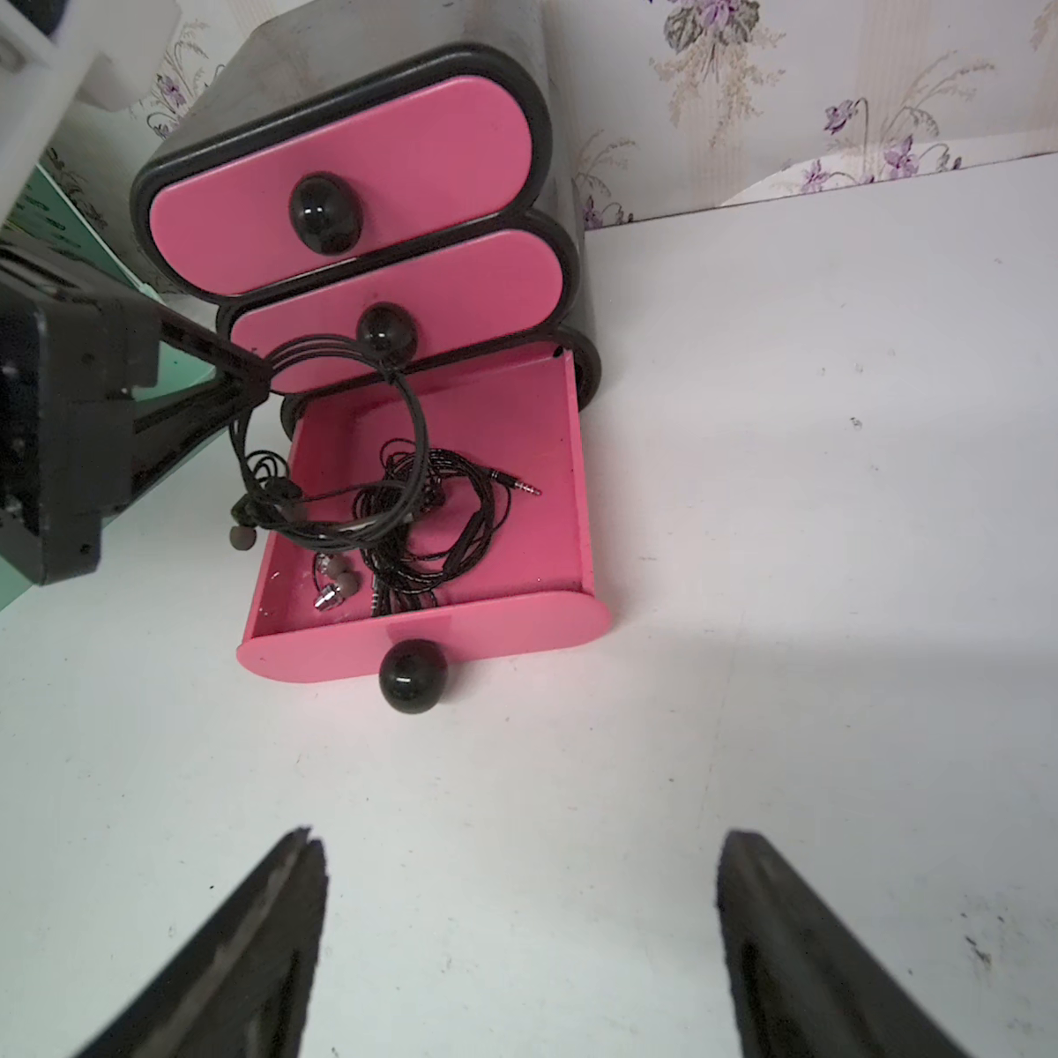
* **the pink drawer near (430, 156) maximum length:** 0.18 m
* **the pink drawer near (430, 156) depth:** 0.25 m
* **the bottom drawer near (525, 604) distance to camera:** 0.25 m
